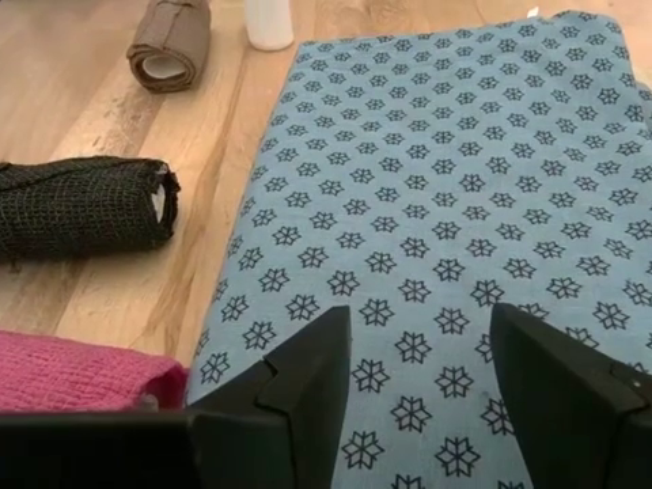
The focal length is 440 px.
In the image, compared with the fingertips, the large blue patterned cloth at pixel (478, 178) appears higher.
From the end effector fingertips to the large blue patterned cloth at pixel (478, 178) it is 8 cm.
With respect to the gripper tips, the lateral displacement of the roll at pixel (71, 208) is 13 cm left.
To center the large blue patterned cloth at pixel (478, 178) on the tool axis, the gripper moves 3 cm right and 2 cm up.
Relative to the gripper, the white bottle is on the left.
